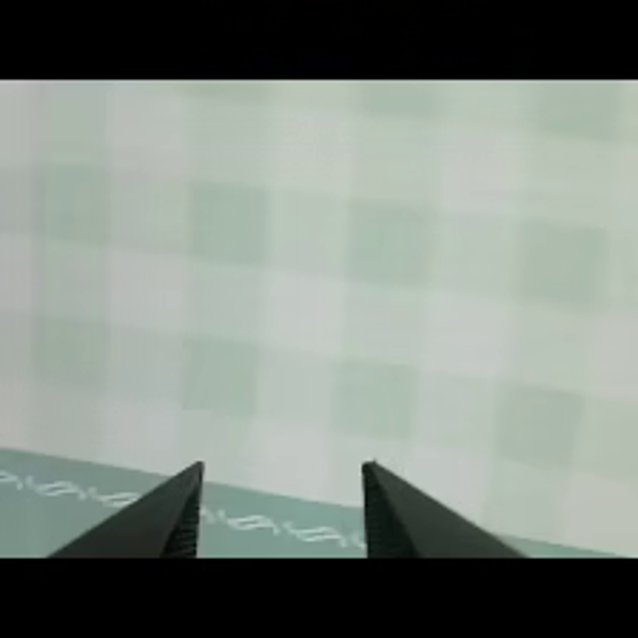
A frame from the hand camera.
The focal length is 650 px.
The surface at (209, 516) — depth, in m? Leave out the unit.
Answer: 0.361
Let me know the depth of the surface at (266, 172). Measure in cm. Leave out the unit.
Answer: 33.3
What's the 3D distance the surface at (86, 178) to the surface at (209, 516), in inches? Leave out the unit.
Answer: 7.6
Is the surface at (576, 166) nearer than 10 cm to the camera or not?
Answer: No
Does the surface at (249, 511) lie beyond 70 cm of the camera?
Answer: No
